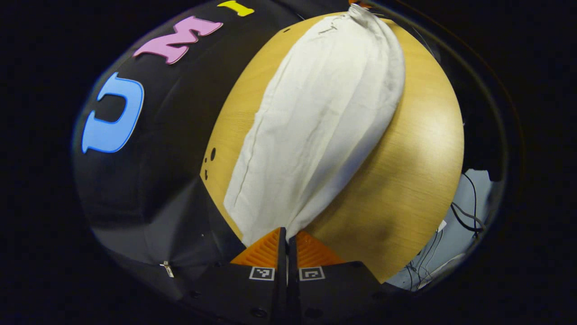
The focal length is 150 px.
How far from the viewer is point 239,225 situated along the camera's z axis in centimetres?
27.3

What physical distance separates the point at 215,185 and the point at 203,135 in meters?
0.282

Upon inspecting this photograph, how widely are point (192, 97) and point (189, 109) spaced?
2.27 inches

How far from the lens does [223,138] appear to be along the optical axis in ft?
1.504

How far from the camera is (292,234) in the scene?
122 millimetres

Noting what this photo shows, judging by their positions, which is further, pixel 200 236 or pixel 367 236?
pixel 200 236

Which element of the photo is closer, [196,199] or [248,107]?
[248,107]

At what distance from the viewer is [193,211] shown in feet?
1.681

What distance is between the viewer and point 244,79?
1.599 feet

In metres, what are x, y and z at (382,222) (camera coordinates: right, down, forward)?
(0.080, 0.055, 0.095)

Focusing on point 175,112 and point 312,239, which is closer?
point 312,239

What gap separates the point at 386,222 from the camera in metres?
0.091

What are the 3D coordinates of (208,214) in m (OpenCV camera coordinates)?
(-0.370, 0.257, 0.556)

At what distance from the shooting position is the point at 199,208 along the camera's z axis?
21.19 inches

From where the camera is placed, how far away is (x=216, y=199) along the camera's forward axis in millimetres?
395

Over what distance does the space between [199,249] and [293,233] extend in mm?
589

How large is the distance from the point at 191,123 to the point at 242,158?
352 millimetres
